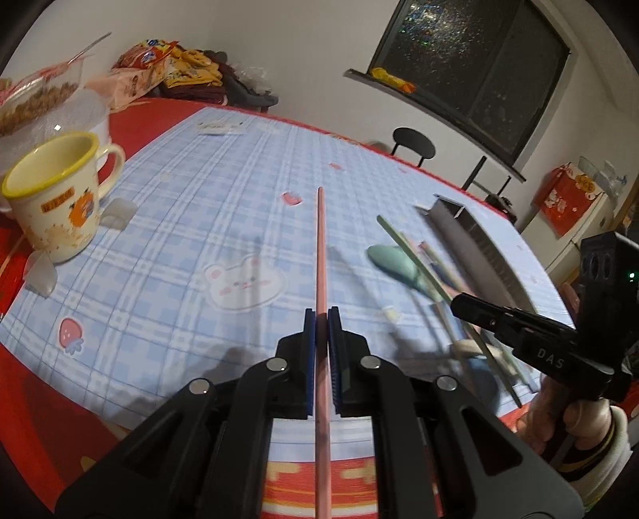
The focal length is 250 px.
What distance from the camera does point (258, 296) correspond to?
18.8 centimetres

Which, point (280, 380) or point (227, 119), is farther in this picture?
point (227, 119)

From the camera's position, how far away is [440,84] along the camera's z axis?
43.05 inches

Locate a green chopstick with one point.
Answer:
(407, 249)

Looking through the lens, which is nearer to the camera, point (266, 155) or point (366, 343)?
point (366, 343)

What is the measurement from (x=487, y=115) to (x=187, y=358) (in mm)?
1963

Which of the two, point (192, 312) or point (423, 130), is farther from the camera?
point (423, 130)

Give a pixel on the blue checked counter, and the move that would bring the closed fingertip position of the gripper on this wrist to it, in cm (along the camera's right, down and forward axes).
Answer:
[223,191], offset (-11.1, -11.0, 13.2)

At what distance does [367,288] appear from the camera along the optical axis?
235mm

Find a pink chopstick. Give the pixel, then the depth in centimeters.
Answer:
(321,247), 16.2 centimeters

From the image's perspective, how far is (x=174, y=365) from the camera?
12.6 centimetres

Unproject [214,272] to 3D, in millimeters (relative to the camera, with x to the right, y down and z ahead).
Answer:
(-86, 13, 187)

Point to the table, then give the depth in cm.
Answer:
(191, 199), 23.6 cm

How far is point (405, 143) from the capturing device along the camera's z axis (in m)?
1.128

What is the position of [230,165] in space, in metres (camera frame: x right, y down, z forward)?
(-0.122, -0.125, 0.307)

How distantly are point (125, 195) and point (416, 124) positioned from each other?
1.441m

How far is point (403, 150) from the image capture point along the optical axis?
1279mm

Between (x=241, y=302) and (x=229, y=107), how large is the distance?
54.0 cm

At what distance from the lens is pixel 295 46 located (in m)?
0.883

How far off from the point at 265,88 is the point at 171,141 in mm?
756

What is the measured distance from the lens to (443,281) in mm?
290
